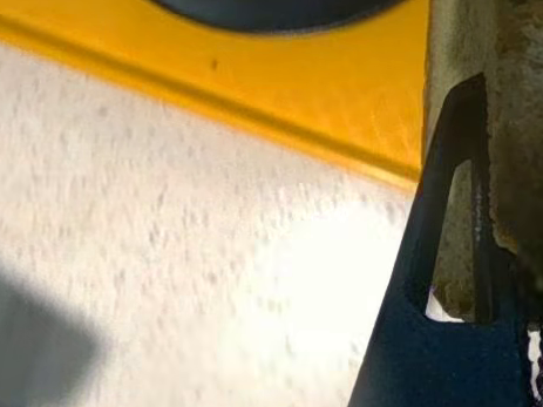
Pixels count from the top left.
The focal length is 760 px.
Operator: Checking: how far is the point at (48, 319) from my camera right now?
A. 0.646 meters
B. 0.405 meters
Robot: B
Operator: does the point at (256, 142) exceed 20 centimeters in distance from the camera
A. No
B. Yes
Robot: B
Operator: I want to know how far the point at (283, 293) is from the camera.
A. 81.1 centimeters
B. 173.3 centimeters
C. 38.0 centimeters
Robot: C
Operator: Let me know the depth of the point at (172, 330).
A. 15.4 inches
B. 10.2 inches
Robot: A
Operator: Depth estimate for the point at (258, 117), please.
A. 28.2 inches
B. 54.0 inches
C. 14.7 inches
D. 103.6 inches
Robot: C
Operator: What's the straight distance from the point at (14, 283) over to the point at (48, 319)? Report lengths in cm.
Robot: 2.4 centimeters.
